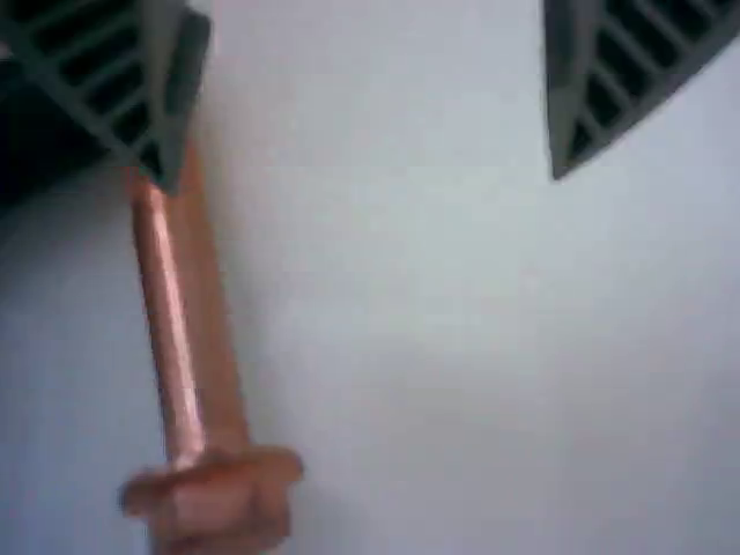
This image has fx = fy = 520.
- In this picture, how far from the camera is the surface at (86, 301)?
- 0.179 metres.
